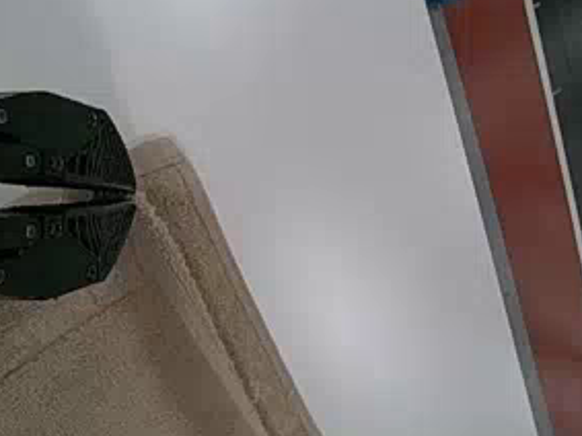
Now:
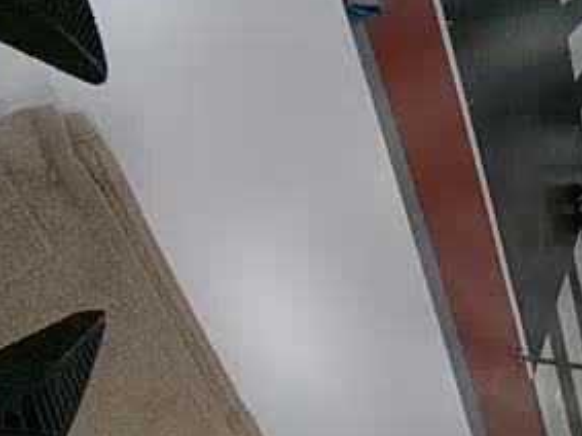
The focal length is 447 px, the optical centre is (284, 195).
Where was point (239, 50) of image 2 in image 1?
[318, 60]
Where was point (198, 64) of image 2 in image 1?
[277, 77]
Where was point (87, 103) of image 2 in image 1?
[169, 119]
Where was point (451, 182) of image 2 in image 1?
[530, 177]
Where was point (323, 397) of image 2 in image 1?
[389, 412]
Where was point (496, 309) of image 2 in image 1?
[574, 314]
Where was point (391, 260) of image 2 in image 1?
[466, 273]
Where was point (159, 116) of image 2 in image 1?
[238, 131]
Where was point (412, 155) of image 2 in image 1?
[488, 148]
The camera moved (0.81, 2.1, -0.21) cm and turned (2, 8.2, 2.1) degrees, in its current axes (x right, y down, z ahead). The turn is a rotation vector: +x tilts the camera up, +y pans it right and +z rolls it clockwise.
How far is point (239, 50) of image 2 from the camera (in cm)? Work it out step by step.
In image 1: (318, 60)
Lens distortion: small
With the camera's turn undone = (318, 60) rotated by (-2, -8.2, -2.1) degrees = (249, 77)
Parallax in y = 77 - 50 = 27 px
Pixels from centre = 77 - 195 = -118 px
Depth = (focal length × move down - pixels from centre × move ahead) / parallax = (447 × 2.1 - (-118) × (-0.21)) / 27 = (938.7 - 24.78) / 27 = 913.92 / 27 = 33.8 cm
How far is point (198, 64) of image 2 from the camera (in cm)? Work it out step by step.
In image 1: (277, 77)
Lens distortion: small
With the camera's turn undone = (277, 77) rotated by (-2, -8.2, -2.1) degrees = (209, 94)
Parallax in y = 94 - 64 = 30 px
Pixels from centre = 94 - 195 = -101 px
Depth = (focal length × move down - pixels from centre × move ahead) / parallax = (447 × 2.1 - (-101) × (-0.21)) / 30 = (938.7 - 21.21) / 30 = 917.49 / 30 = 30.6 cm
